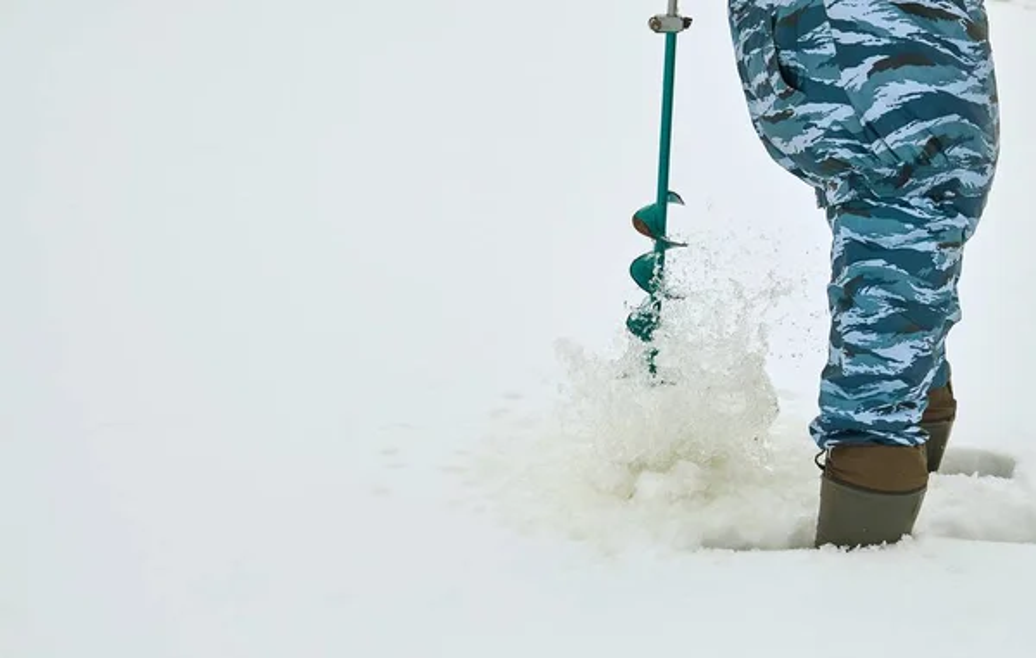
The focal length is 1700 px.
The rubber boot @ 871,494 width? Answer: 0.14 m.
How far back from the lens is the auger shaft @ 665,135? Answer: 2.36 m.
